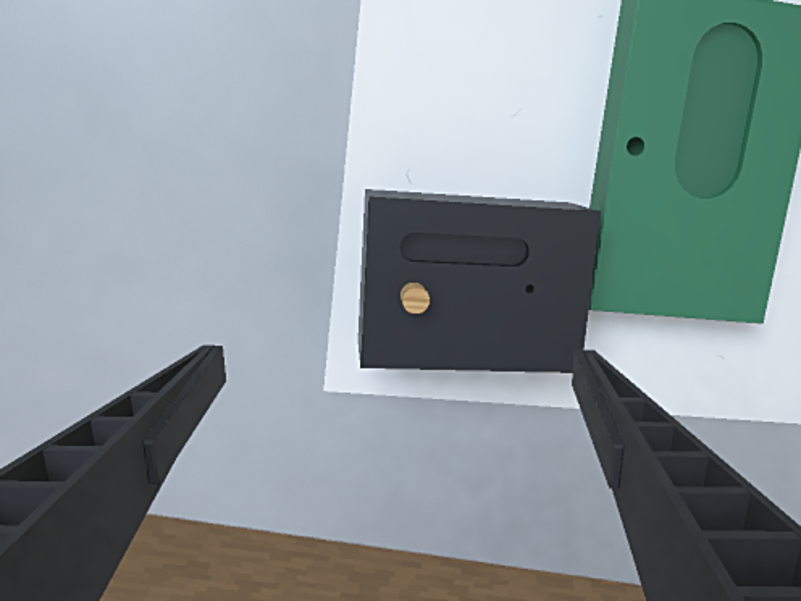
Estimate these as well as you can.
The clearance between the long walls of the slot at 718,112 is 0.034 m.
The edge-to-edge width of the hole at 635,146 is 0.009 m.
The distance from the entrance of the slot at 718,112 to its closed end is 0.004 m.
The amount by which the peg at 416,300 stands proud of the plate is 0.010 m.
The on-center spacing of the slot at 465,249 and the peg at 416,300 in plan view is 0.029 m.
